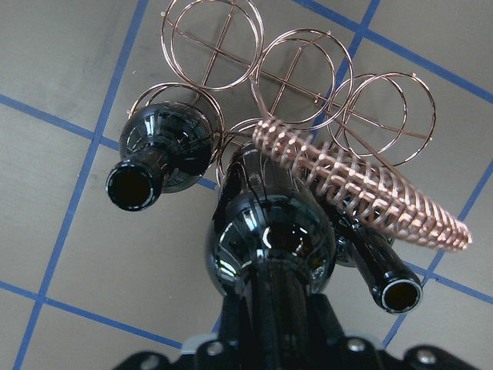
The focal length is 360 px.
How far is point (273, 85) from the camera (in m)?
0.420
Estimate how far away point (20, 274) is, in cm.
46.9
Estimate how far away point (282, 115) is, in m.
0.429
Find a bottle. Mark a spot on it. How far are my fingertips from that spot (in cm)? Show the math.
Where the fingertips would meet: at (275, 316), depth: about 16.0 cm
Bottle: at (166, 138), depth: about 24.8 cm
Forward = object depth - fingertip depth = 24.8 - 16.0 = 8.8 cm
Right of the fingertips: about -7.0 cm
Down from the fingertips: about -9.1 cm
Distance = sqrt(forward^2 + right^2 + down^2) = sqrt(8.8^2 + (-7.0)^2 + (-9.1)^2) = 14.5 cm
